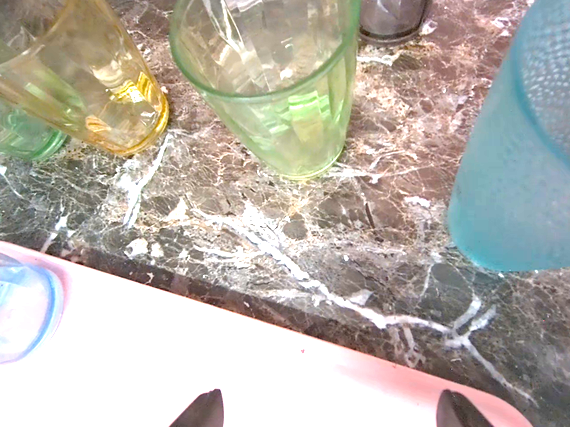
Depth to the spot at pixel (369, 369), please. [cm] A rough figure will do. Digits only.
15

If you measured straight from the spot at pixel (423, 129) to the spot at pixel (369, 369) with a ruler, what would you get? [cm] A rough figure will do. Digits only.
15

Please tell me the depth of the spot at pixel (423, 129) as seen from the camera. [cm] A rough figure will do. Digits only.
20

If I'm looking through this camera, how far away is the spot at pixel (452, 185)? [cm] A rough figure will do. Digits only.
18

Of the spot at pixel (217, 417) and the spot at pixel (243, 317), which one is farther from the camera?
spot at pixel (243, 317)

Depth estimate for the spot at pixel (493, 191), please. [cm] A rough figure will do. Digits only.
10

